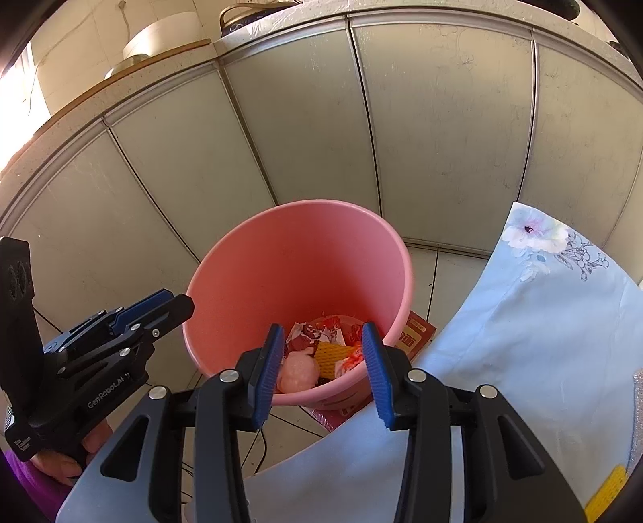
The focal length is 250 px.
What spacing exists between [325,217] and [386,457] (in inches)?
9.78

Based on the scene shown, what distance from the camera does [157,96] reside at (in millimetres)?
366

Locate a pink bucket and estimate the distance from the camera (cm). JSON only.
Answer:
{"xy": [297, 257], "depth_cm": 33.8}

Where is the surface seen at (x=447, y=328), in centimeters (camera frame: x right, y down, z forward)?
(10.1, 5.1, 17.7)

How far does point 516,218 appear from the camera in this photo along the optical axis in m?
0.20

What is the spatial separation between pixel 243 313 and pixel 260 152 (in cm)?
58.4

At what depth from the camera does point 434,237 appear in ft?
2.36

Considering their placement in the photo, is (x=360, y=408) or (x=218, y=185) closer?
(x=360, y=408)

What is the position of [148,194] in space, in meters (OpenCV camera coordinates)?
(-0.384, -0.156, 0.430)

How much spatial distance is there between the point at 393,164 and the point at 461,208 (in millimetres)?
224

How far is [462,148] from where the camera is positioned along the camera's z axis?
464mm

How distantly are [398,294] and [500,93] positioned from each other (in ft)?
1.62

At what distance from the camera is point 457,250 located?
716 mm

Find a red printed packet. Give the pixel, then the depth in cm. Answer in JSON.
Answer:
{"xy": [414, 334], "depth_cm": 38.9}

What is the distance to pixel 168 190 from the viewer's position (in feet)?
1.56

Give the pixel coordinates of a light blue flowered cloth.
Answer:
(542, 305)

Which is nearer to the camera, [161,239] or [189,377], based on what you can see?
[161,239]

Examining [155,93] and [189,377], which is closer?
[155,93]

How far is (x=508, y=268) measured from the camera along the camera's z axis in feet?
0.58

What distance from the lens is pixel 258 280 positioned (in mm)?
325
